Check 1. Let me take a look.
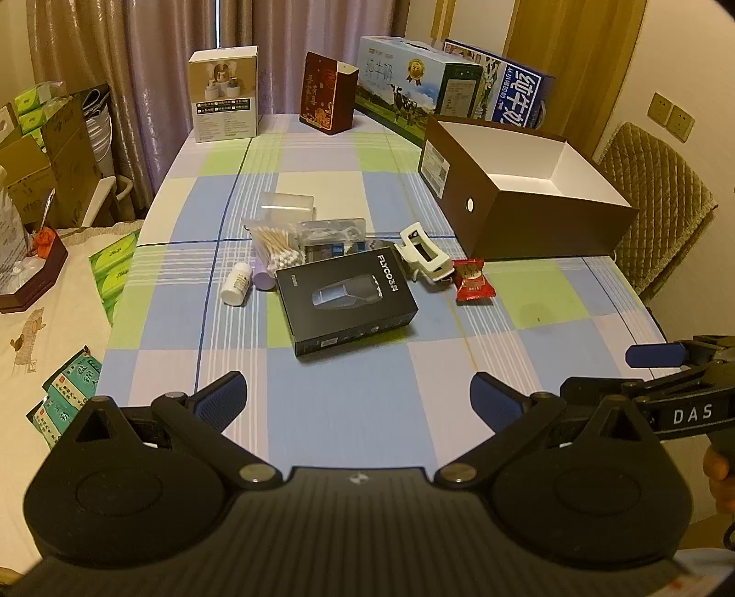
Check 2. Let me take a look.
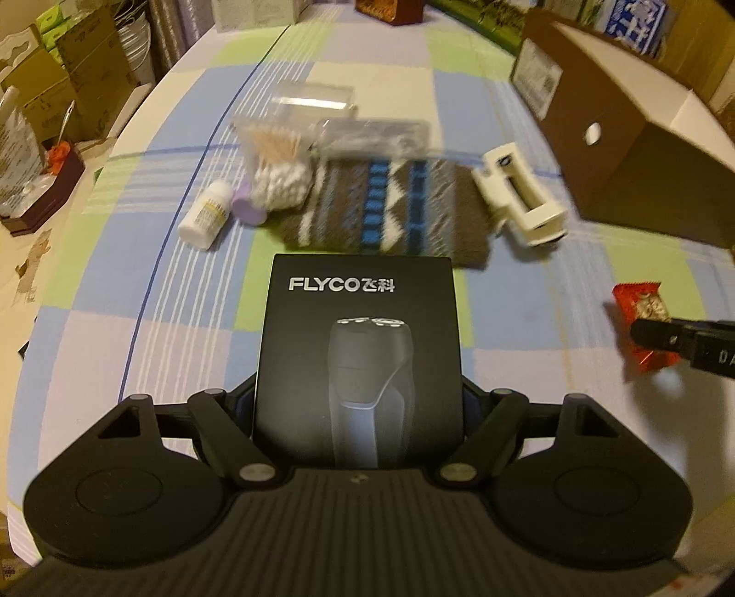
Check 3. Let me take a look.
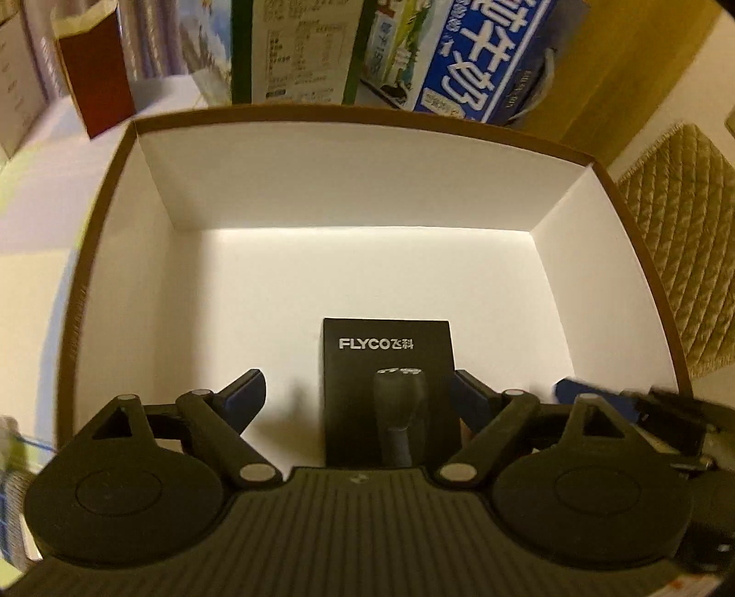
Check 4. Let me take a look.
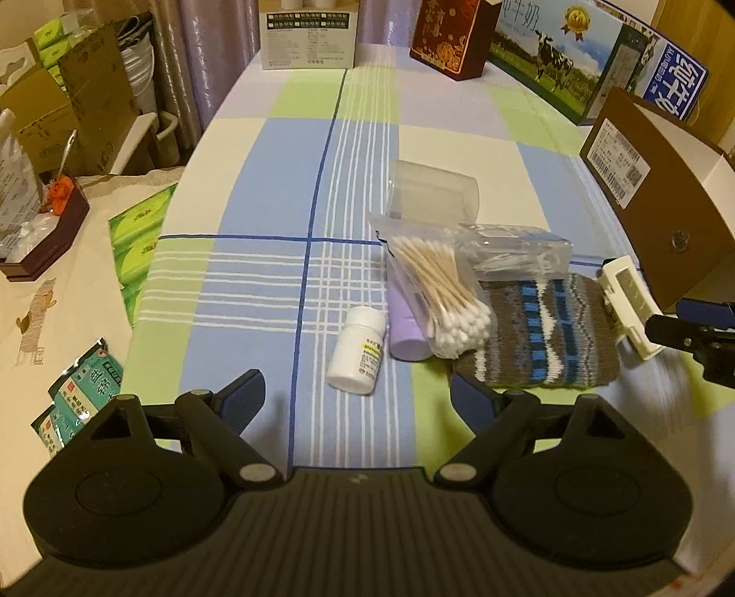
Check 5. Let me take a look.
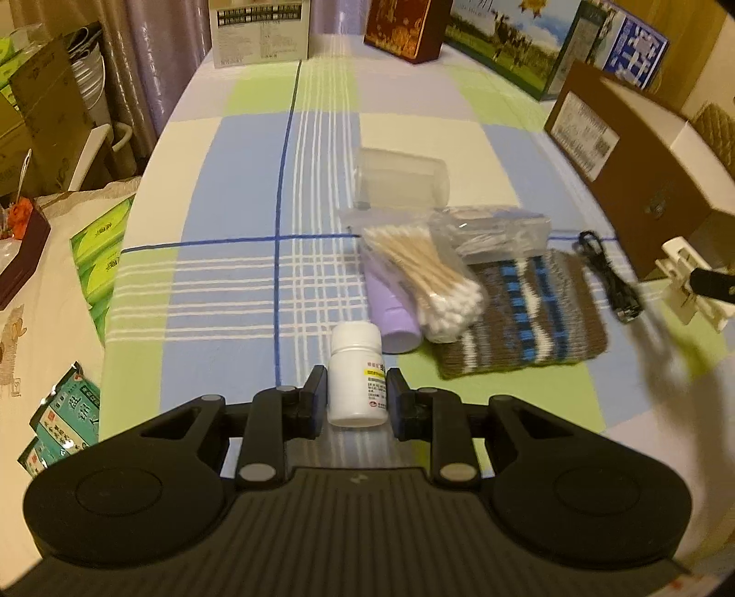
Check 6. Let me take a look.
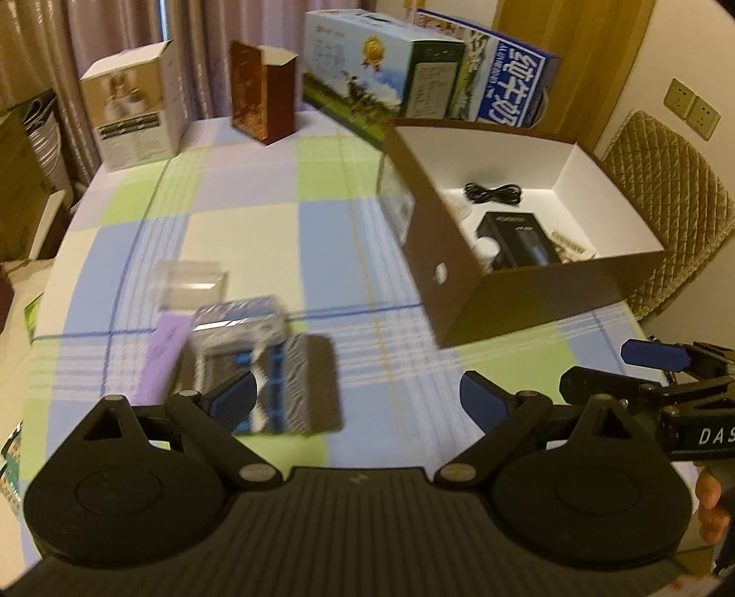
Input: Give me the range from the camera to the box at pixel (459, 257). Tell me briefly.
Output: 27.0 cm or so.
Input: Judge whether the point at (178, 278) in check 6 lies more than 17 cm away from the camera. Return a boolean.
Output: True
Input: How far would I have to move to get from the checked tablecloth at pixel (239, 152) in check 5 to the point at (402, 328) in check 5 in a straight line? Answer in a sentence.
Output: It comes to 22.5 cm.
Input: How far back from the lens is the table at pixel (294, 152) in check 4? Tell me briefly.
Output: Roughly 31.0 cm.
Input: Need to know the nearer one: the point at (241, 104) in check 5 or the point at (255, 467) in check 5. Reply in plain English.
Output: The point at (255, 467) in check 5, by the look of it.
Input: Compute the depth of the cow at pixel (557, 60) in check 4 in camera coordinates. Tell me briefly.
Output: Somewhere near 38.0 cm.
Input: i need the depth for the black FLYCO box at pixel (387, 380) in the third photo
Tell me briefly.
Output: Around 18.8 cm.
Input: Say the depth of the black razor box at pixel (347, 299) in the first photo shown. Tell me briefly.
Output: About 32.8 cm from the camera.
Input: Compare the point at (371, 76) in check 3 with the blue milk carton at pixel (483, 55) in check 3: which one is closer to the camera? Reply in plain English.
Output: Should be the blue milk carton at pixel (483, 55) in check 3.
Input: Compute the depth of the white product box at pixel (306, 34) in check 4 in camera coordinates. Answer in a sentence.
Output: That's 36.1 cm.
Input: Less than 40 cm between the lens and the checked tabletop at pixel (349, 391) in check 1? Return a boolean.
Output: True
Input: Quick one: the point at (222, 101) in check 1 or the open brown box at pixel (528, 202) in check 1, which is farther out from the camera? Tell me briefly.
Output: Probably the point at (222, 101) in check 1.
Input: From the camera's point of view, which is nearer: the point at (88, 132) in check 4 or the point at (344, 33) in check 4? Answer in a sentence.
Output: The point at (344, 33) in check 4 sits closer.
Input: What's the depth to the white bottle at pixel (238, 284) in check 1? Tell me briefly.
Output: About 36.2 cm from the camera.
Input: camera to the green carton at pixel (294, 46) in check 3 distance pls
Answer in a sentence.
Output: The camera is 21.9 cm from the green carton at pixel (294, 46) in check 3.
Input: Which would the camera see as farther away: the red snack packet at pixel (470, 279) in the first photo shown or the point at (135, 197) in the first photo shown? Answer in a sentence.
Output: It's the point at (135, 197) in the first photo shown.
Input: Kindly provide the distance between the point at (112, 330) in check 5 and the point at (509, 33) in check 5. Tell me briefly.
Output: Looks like 63.1 cm.
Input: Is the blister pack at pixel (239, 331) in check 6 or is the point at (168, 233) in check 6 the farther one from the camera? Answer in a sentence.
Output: It would be the point at (168, 233) in check 6.
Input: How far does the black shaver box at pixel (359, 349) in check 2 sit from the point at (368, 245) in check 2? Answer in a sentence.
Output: The distance is about 10.7 cm.
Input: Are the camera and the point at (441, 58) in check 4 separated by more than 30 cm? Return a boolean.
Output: True
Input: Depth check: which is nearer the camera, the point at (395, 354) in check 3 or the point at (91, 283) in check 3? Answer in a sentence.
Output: The closer one is the point at (91, 283) in check 3.
